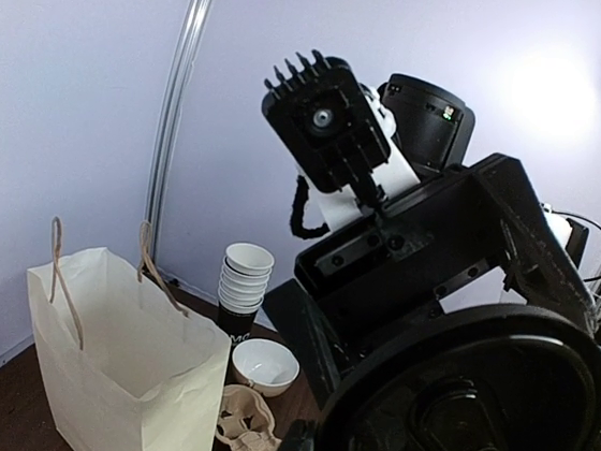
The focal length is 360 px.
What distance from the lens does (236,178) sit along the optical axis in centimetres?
77.7

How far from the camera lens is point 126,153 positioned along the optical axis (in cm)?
69.2

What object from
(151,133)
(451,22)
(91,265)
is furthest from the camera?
(151,133)

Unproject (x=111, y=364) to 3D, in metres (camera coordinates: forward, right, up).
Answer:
(0.431, -0.267, -0.187)

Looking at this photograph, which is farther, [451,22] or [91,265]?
[451,22]

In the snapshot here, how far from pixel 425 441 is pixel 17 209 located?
0.626 metres

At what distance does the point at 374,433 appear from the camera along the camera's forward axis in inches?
3.21

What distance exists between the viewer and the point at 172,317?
351 millimetres

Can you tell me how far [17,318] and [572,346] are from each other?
2.411 ft

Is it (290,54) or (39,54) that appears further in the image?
(290,54)

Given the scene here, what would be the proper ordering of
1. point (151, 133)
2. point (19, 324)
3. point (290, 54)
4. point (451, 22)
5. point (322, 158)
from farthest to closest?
point (151, 133) > point (290, 54) > point (451, 22) > point (19, 324) > point (322, 158)

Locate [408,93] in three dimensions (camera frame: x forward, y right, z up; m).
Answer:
(0.211, 0.067, 0.084)

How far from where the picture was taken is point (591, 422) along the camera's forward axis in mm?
71

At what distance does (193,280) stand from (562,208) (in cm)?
86.4

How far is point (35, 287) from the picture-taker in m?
0.299

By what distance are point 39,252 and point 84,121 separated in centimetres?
24.3

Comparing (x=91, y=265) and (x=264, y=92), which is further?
(x=264, y=92)

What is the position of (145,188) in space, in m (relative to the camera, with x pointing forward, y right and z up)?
(0.801, -0.367, 0.090)

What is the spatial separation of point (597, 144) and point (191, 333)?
771 mm

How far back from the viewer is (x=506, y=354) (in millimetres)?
81

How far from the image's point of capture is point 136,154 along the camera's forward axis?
727 mm

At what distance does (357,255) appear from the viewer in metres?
0.166

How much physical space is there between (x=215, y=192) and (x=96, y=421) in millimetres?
590
